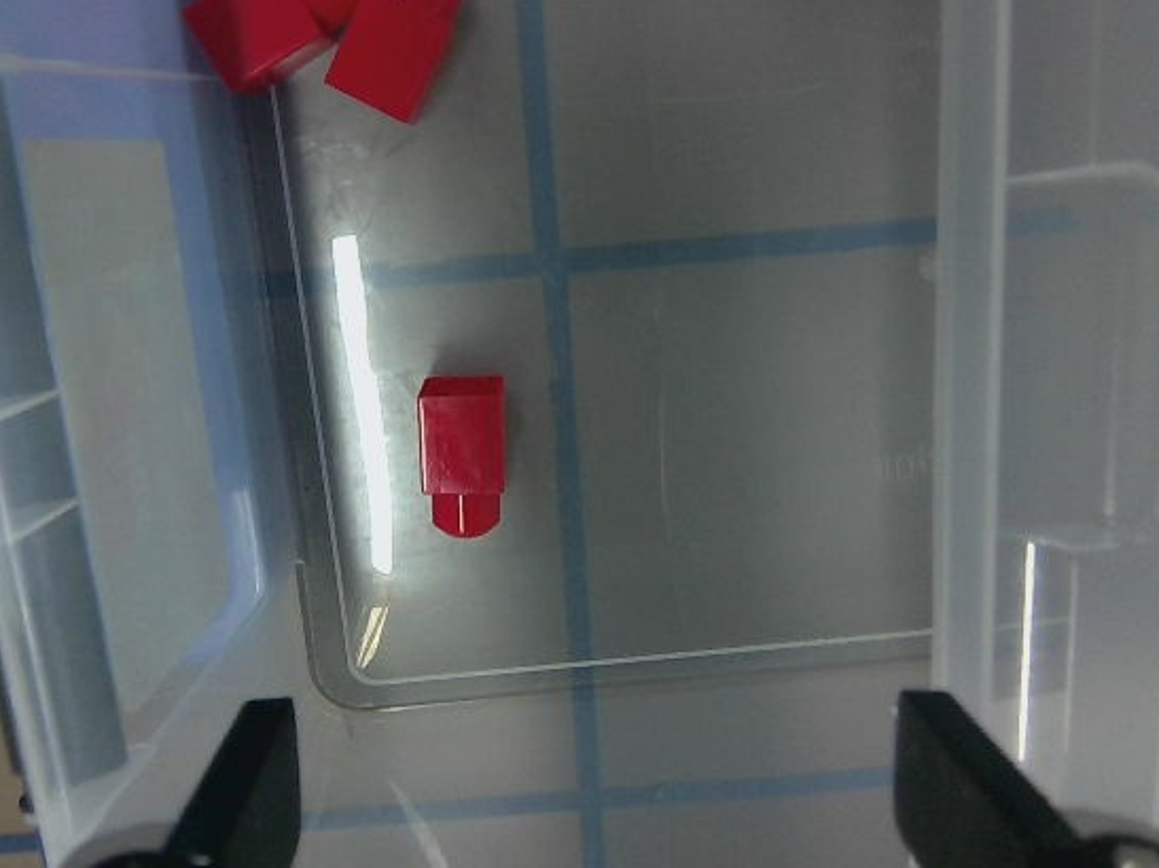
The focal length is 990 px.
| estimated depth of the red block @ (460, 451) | 38 centimetres |
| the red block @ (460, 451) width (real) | 3 centimetres |
